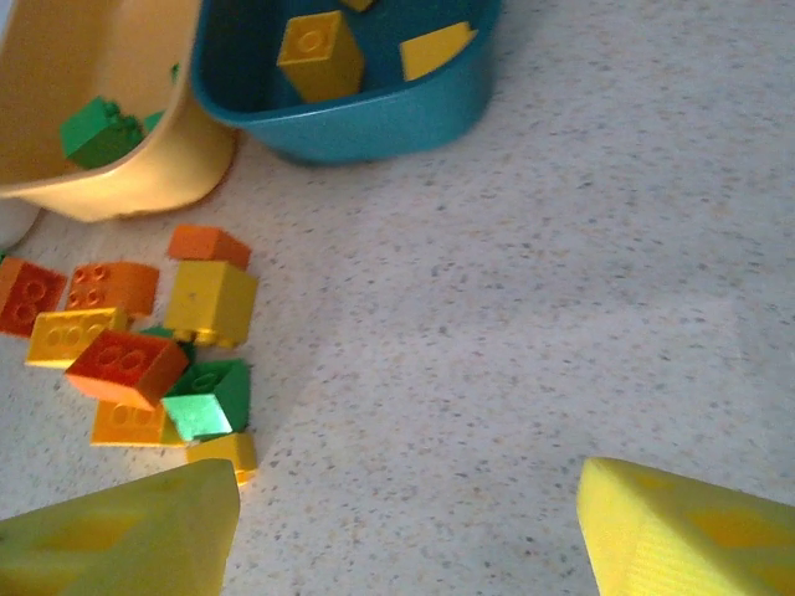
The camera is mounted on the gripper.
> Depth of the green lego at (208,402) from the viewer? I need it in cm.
23.9 centimeters
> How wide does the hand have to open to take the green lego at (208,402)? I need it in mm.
41 millimeters
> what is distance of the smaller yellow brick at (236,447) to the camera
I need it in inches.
9.5 inches
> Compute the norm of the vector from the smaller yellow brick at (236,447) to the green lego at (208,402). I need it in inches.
1.0 inches
